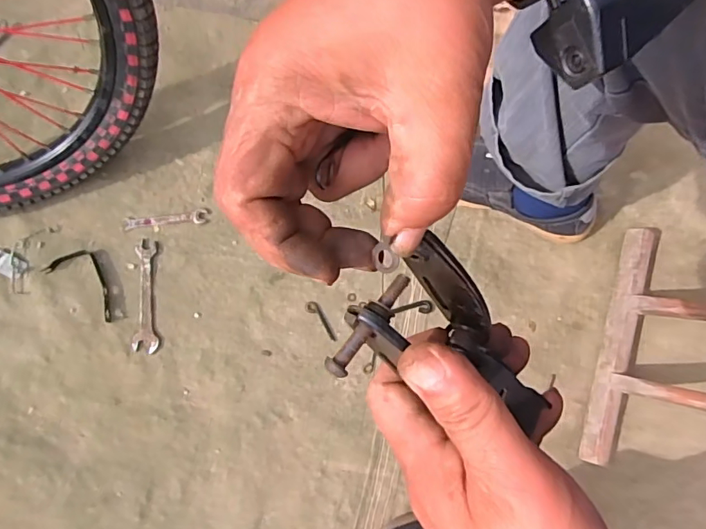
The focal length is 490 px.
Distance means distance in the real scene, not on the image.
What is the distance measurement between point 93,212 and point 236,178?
1.982ft

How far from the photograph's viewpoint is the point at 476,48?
5.84 inches

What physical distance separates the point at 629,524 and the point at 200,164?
73.6cm

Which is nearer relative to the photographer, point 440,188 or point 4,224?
point 440,188

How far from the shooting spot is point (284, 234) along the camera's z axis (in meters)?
0.17

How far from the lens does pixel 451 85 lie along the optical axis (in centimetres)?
14.7

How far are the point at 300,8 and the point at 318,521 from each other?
1.948 ft

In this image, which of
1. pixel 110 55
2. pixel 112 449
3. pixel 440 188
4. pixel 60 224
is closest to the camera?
pixel 440 188

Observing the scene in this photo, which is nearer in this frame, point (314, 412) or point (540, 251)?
point (314, 412)

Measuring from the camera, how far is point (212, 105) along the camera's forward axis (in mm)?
724

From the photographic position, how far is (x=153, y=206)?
67.6cm

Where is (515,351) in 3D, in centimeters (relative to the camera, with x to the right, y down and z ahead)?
(8.6, 4.6, 25.9)

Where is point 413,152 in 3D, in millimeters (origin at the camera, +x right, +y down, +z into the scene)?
(19, -35, 155)

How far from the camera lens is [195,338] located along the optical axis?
638mm

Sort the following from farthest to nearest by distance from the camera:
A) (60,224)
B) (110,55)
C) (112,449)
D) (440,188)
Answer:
(60,224) > (112,449) > (110,55) > (440,188)

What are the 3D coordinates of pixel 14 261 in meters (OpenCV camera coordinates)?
(-0.438, -0.003, 0.635)

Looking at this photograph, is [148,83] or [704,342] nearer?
[148,83]

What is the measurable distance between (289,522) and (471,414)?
0.51m

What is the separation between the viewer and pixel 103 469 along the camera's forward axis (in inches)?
23.20

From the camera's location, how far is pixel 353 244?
18.7 centimetres

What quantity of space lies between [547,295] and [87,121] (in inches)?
25.19

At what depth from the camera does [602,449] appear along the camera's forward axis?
24.20 inches

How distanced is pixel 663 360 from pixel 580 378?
11.7 centimetres
